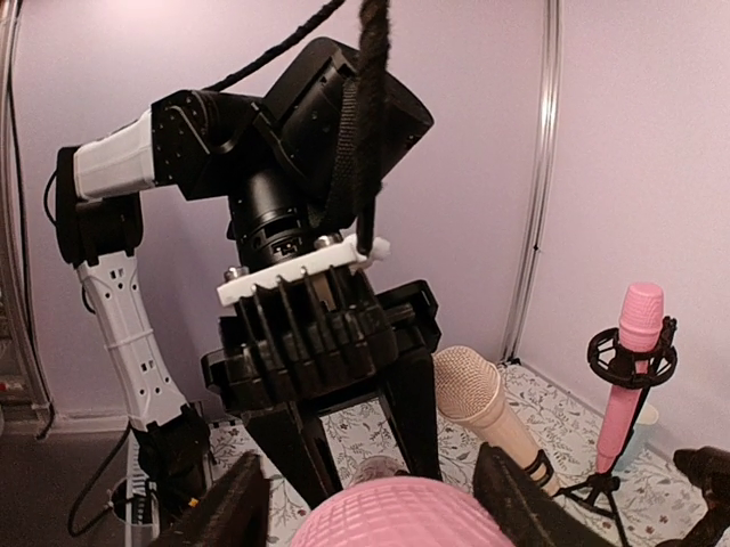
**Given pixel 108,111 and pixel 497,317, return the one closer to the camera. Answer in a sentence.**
Of pixel 497,317 and pixel 108,111, the one nearer the lens is pixel 108,111.

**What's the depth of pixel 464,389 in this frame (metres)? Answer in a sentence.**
The image puts pixel 464,389 at a depth of 0.243 m.

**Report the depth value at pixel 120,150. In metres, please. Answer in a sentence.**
The image puts pixel 120,150 at a depth of 0.264 m.

